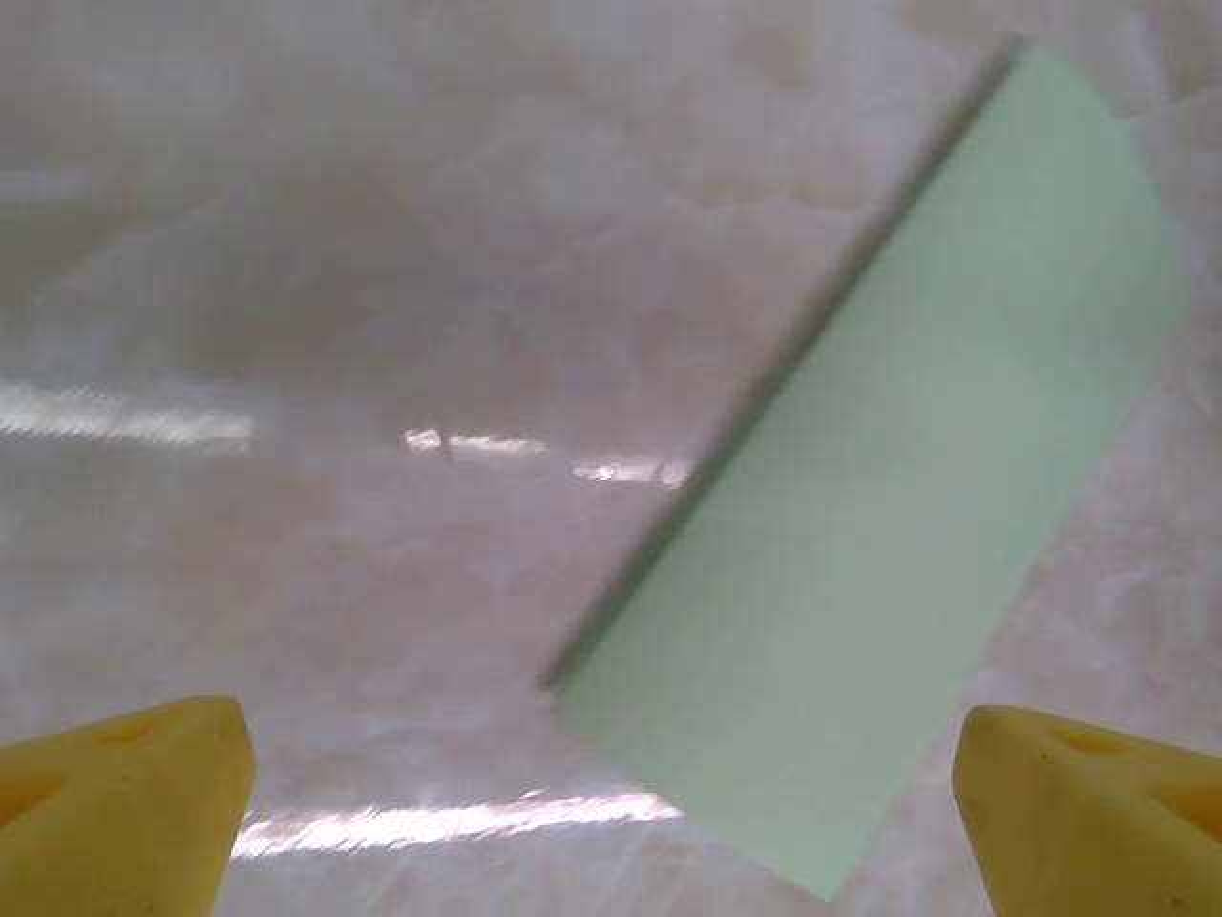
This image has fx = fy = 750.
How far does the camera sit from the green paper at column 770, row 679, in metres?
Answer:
0.178 metres.
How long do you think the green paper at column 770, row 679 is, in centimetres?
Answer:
20.8 centimetres.
